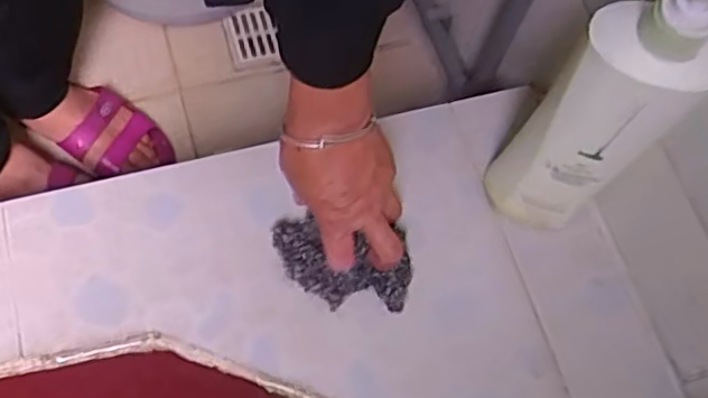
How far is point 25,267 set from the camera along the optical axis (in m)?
0.523

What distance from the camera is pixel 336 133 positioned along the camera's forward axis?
45.3 centimetres

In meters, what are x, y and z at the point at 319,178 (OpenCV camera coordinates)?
(-0.024, -0.014, 0.470)

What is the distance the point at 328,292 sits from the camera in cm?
53.0

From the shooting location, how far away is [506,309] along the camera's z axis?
553 millimetres

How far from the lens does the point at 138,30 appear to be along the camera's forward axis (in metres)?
0.838

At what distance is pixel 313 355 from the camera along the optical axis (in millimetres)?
519

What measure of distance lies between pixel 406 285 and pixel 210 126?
37.3 centimetres

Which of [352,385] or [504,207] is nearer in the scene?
[352,385]

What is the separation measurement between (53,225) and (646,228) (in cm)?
46.6

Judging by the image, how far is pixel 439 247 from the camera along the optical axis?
1.858 feet

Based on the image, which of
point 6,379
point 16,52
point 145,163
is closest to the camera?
point 6,379

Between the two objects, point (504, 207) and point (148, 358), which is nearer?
point (148, 358)

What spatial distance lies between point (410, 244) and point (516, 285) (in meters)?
0.092

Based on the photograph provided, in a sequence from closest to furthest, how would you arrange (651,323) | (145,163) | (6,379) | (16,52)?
(6,379), (651,323), (16,52), (145,163)

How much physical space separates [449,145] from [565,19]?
13.3 cm

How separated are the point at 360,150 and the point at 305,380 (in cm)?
18.0

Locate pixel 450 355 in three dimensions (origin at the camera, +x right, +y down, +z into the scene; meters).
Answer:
(0.074, 0.122, 0.535)

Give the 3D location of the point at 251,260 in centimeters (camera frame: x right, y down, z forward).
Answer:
(-8.3, 5.0, 54.5)

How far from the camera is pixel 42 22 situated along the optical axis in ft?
1.950

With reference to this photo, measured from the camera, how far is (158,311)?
1.706 ft

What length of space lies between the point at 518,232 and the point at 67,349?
371mm

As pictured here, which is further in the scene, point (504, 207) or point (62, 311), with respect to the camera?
point (504, 207)
